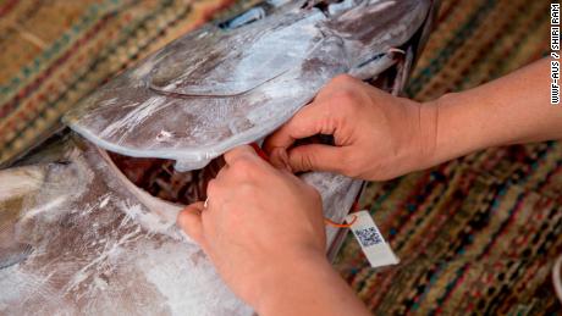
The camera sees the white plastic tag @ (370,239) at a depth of 67.4 centimeters.
